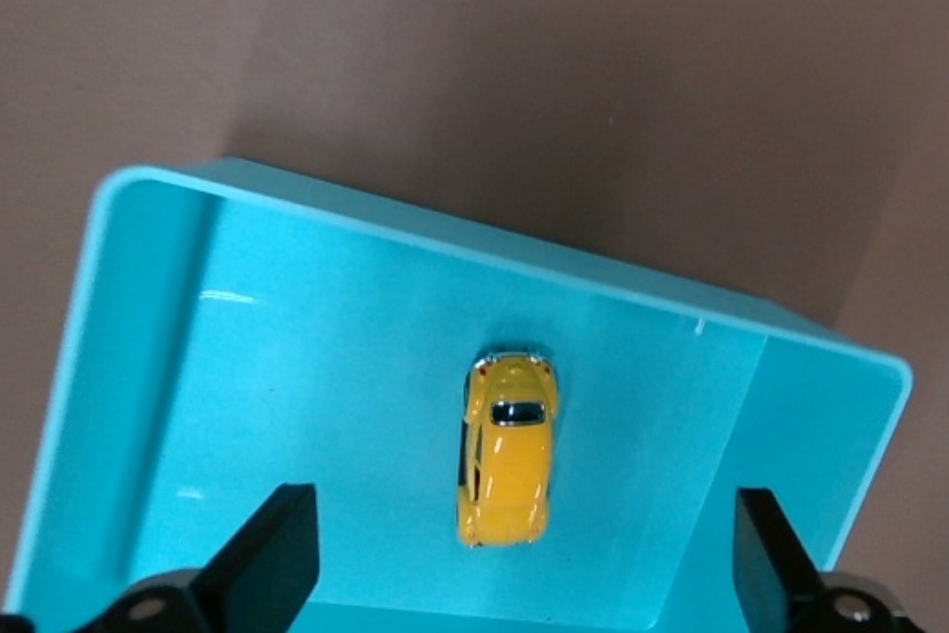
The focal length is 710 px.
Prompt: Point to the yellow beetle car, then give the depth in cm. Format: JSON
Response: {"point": [508, 449], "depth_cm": 33.8}

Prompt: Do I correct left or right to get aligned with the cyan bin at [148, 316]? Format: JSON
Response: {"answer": "left"}

